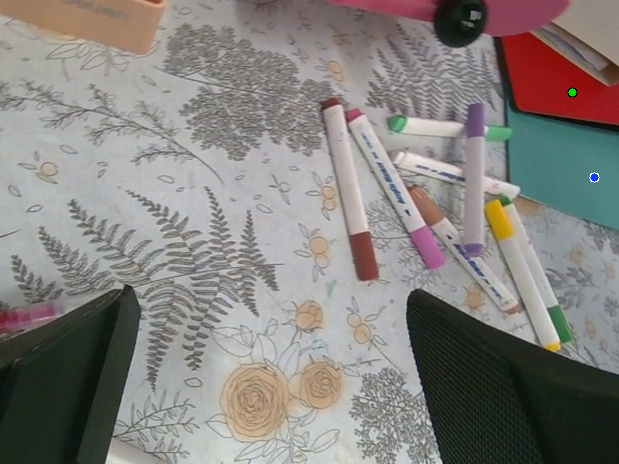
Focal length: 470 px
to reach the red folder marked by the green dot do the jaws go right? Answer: Yep.
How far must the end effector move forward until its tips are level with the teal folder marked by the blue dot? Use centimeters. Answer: 23.7cm.
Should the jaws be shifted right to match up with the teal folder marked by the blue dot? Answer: Yep.
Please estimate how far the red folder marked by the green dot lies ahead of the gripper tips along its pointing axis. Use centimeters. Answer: 29.5cm.
